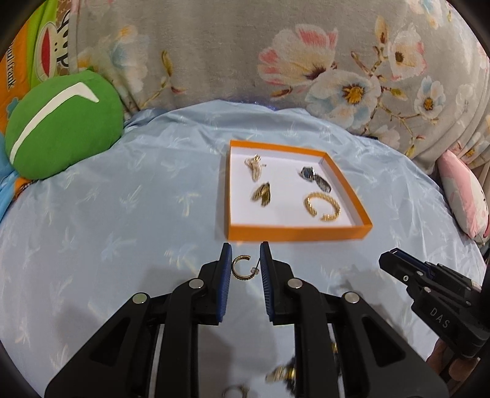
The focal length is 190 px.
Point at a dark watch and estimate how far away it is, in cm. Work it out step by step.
Location: (315, 177)
Edge pixels: (301, 168), (331, 188)
Size in the image = sqrt((331 - 301)^2 + (188 - 168)^2) = 36 px
Real size ≈ 6.5 cm
Distance = focal length * real size / size in the image = 190 * 6.5 / 36 = 34.3 cm
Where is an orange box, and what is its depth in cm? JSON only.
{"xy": [293, 232], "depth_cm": 21.5}
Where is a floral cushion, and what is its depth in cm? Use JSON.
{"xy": [275, 61], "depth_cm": 34.5}
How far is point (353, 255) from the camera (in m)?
0.22
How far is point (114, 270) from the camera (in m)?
0.16
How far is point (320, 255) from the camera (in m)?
0.22
